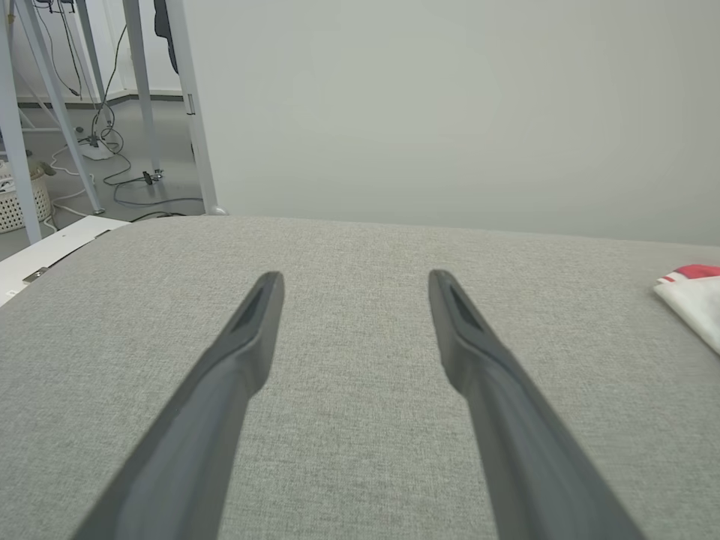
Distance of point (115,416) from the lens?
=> 21.0cm
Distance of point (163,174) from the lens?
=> 151.1cm
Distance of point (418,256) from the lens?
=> 36.4cm
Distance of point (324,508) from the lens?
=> 17.8cm
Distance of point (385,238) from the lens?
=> 39.9cm
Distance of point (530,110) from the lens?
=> 55.0cm
